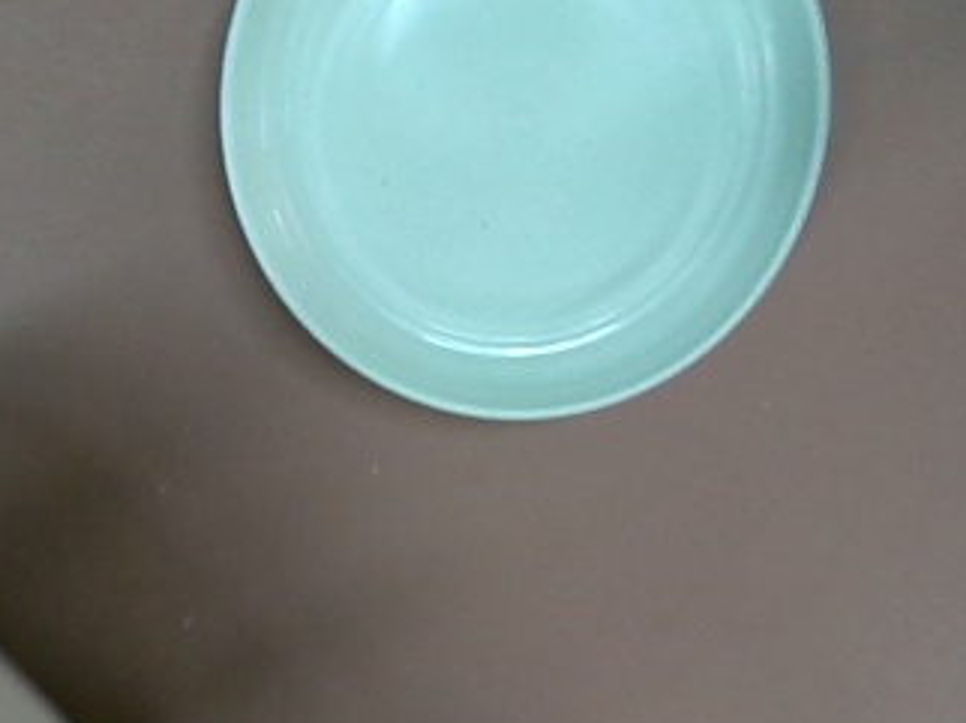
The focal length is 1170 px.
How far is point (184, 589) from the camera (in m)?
0.439
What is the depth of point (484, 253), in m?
0.405
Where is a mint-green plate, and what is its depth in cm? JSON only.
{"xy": [523, 91], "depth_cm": 38.9}
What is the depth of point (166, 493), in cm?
42.5
